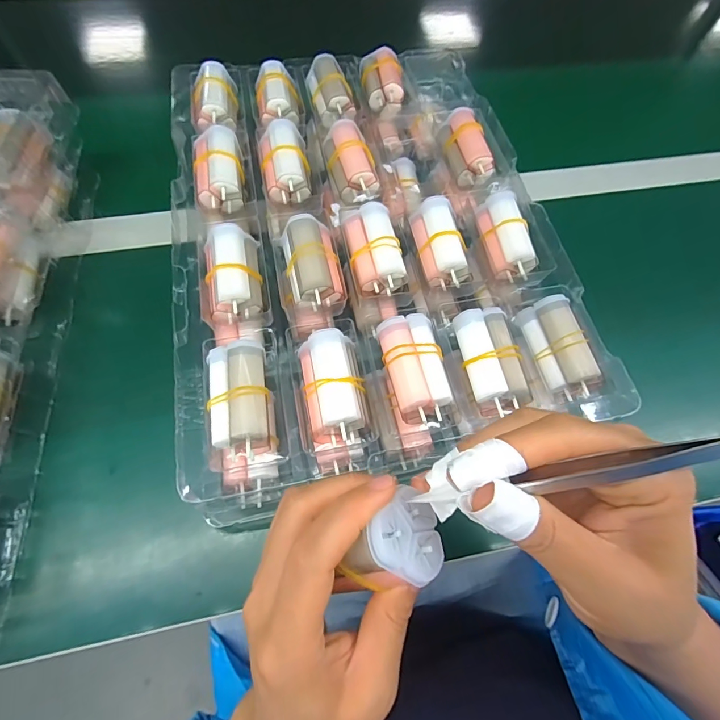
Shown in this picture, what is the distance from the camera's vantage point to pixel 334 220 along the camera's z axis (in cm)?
29.7

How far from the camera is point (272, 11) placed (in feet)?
3.772

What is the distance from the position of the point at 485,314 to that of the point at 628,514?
14.5cm

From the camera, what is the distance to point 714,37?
1.755m

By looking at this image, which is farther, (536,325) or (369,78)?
(369,78)

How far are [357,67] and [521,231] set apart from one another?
25.2 cm

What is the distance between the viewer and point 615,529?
146 mm

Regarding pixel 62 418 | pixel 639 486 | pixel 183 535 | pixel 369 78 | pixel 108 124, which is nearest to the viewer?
pixel 639 486

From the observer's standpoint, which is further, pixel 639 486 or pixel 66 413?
pixel 66 413

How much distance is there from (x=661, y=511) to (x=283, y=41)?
4.957ft

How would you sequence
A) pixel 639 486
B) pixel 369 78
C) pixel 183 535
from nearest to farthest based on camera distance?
1. pixel 639 486
2. pixel 183 535
3. pixel 369 78

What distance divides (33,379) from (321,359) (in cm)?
21.9

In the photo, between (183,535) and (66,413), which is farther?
(66,413)

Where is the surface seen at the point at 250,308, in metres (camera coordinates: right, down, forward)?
(-0.075, -0.035, 0.272)

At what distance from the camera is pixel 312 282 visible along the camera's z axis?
0.268 meters

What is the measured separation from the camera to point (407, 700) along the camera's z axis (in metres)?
0.215

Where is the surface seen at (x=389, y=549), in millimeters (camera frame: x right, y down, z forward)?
(11, 72, 149)

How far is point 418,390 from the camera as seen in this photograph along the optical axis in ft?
0.774

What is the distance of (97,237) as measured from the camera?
0.353 metres

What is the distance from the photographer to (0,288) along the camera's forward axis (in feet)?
0.907

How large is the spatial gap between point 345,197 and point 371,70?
0.495 ft

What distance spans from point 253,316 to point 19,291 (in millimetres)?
176

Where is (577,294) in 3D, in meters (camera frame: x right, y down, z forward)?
(0.153, -0.046, 0.279)
